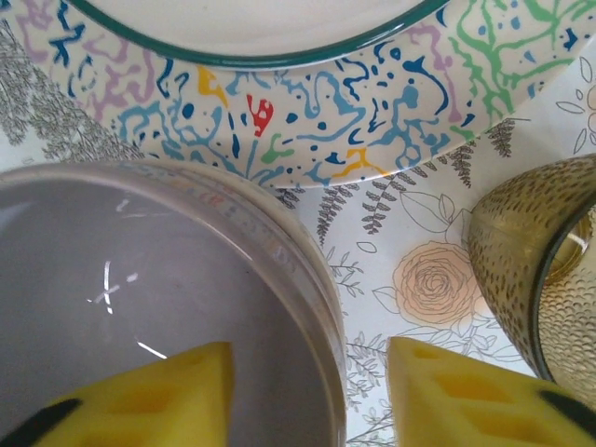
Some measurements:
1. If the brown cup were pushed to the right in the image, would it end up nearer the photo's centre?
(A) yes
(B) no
B
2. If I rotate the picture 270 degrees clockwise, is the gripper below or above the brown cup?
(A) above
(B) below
B
